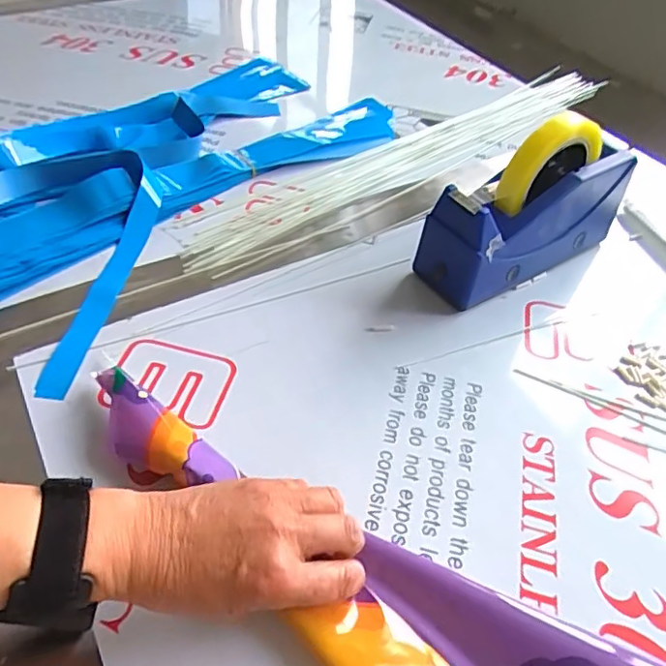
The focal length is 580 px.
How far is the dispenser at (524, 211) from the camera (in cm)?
51.0
